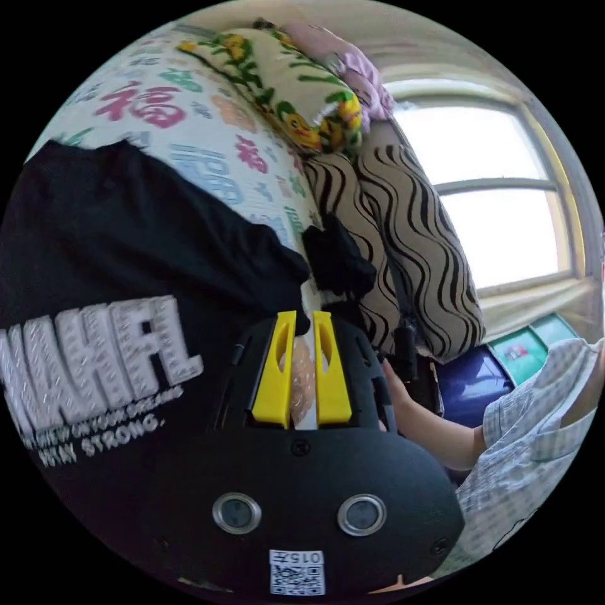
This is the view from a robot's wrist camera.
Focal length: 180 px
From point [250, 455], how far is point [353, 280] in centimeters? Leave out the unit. 49.9
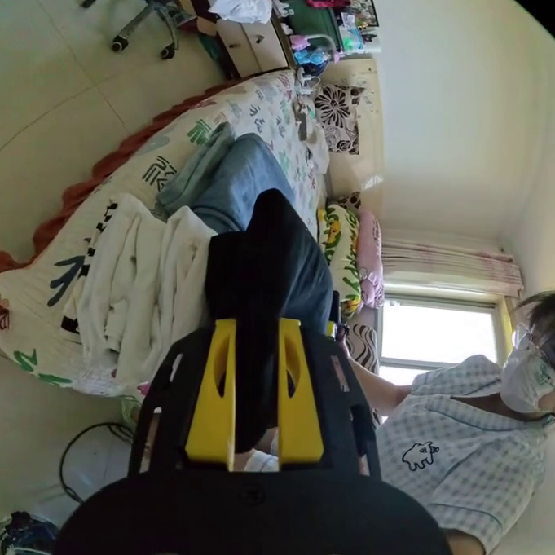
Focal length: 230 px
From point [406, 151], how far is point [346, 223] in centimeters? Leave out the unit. 100.9
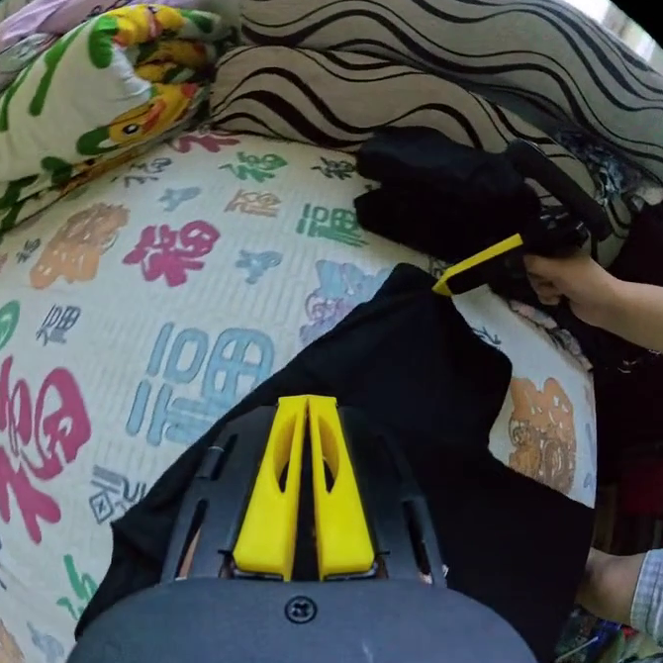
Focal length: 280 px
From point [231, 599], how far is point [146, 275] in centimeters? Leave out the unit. 38.4
